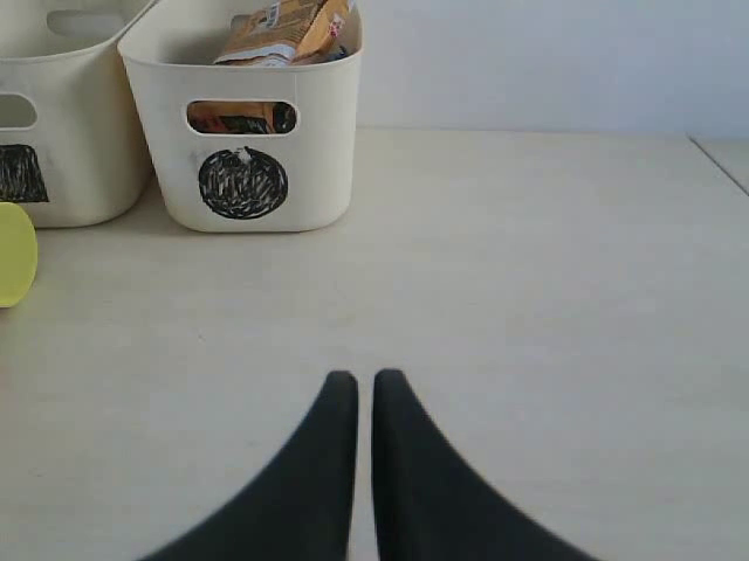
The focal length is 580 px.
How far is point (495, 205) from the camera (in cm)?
53.7
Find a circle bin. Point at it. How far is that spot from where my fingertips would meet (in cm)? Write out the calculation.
Where the fingertips would meet: pixel (370, 410), depth ≈ 12.0 cm
Circle bin: pixel (310, 153), depth ≈ 43.6 cm
Forward = object depth − fingertip depth = 43.6 − 12.0 = 31.6 cm
Right of the fingertips ≈ -4.6 cm
Down from the fingertips ≈ -11.0 cm
Total distance = √(forward² + right² + down²) = √(31.6² + (-4.6)² + (-11.0)²) = 33.8 cm
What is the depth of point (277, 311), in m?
0.406
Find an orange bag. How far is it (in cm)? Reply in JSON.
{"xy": [281, 28], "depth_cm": 49.7}
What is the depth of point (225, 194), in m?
0.450
